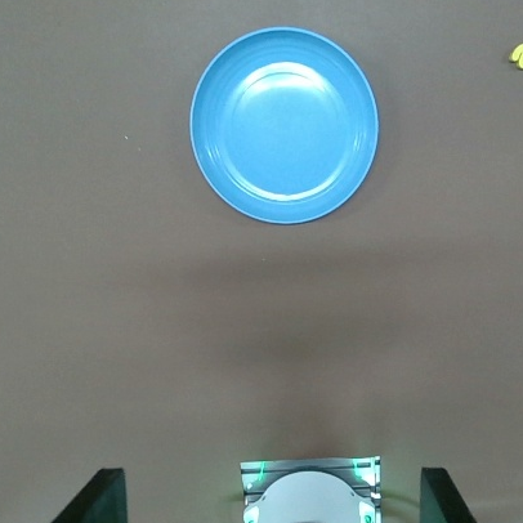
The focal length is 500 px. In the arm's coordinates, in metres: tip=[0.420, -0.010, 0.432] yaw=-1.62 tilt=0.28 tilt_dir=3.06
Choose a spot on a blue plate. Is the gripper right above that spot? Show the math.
Blue plate: at (284, 110)
Where the gripper would land: (299, 209)
Gap right in the image ≈ -0.014 m
Gap up in the image ≈ 0.105 m
Image right, in the arm's axes = (cos(yaw), sin(yaw)) = (cos(-1.62), sin(-1.62)) = (-0.049, -0.999)
Image up, in the arm's axes = (-sin(yaw), cos(yaw)) = (0.999, -0.049)
Move = gap right × image right + gap up × image up = -0.014 × (-0.049, -0.999) + 0.105 × (0.999, -0.049) = (0.106, 0.009) m
Target = tip + move = (0.420, -0.010) + (0.106, 0.009) = (0.526, -0.001) m
Distance to move = √(0.106² + 0.009²) = 0.106 m
Lined up (within 0.02 m)? 0.106 ≥ 0.02, so no
